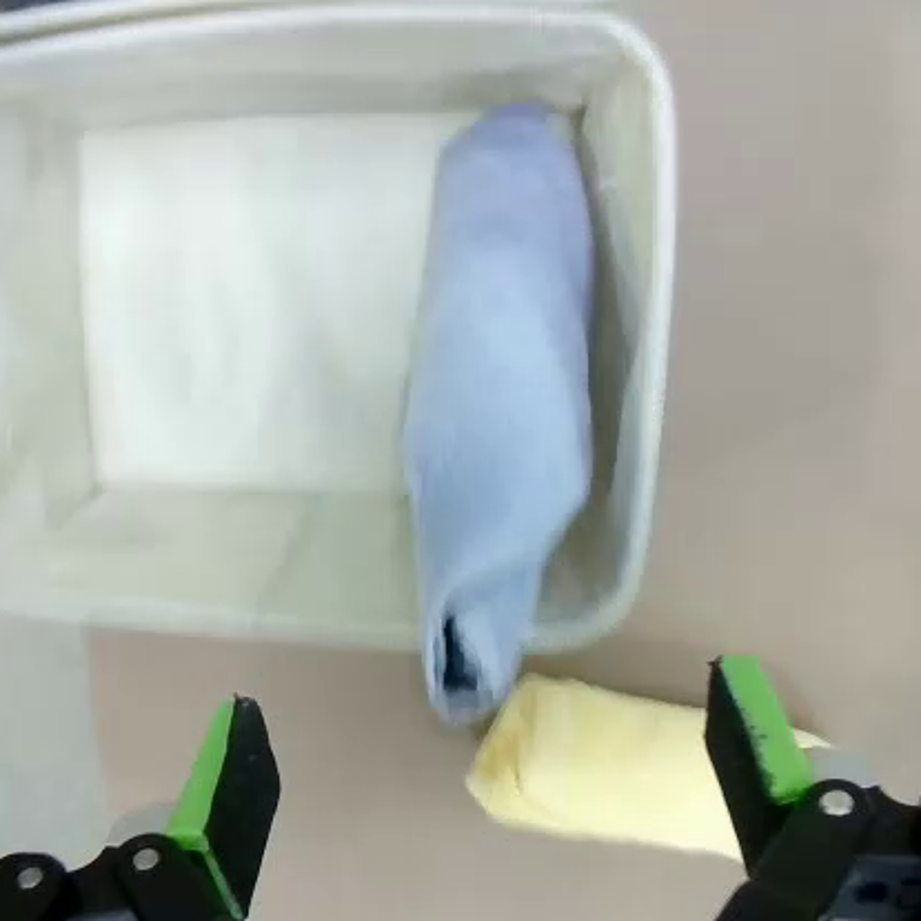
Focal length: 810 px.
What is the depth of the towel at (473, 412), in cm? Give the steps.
Physical span ≈ 6.6 cm
Endpoints: (407, 412), (589, 414)
Apparent span = √((589 - 407)² + (414 - 412)²) = 182 px
Distance = focal length × physical span / apparent span = 810 × 6.6 / 182 = 29.4 cm
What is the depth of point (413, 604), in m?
0.306
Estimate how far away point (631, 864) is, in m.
0.486
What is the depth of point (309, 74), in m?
0.295
